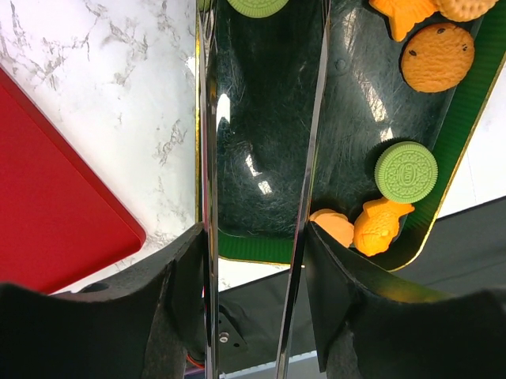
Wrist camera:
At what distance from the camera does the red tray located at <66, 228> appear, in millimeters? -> 272 mm
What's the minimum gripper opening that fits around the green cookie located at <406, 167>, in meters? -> 0.043 m
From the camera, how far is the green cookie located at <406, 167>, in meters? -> 0.221 m
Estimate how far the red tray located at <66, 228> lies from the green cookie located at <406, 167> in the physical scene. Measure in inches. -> 11.2 in
